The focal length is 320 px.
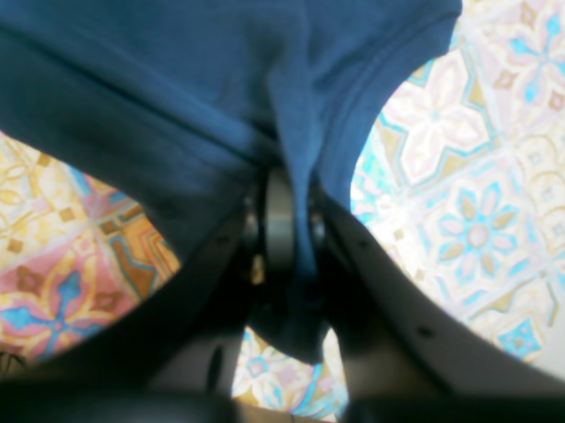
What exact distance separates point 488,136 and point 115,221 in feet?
0.828

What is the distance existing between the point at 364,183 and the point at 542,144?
0.138 metres

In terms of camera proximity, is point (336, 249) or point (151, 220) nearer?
point (336, 249)

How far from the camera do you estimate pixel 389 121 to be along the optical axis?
211mm

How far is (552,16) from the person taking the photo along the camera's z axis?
220 millimetres

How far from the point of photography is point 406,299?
6.4 centimetres

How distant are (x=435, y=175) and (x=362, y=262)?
0.561 ft

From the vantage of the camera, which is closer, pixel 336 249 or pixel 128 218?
pixel 336 249

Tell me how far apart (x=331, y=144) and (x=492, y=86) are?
0.126 m

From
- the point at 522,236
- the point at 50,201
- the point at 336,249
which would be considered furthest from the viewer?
the point at 522,236

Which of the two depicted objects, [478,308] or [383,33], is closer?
[383,33]

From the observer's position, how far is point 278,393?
21.8cm

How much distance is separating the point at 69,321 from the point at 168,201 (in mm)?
102

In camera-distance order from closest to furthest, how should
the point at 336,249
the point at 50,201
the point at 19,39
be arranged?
1. the point at 336,249
2. the point at 19,39
3. the point at 50,201

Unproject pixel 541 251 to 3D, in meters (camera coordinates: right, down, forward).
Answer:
(0.194, 0.030, 0.235)

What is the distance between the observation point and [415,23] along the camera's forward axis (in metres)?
0.189

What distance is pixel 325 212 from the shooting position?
0.319ft

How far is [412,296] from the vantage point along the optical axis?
0.065 meters

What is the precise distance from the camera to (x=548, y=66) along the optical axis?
0.223 metres

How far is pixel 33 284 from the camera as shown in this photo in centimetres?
19.3

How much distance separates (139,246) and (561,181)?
299 mm

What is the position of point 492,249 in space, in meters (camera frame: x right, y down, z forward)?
(0.153, 0.028, 0.230)

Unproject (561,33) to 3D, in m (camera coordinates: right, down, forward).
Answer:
(0.199, -0.127, 0.222)
